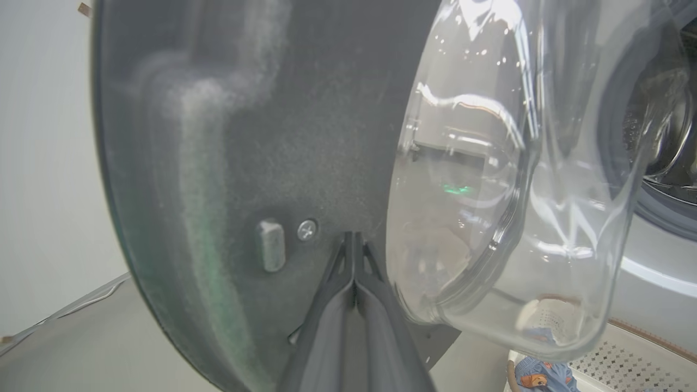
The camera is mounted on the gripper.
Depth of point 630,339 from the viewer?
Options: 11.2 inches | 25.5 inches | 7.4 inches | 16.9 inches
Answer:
16.9 inches
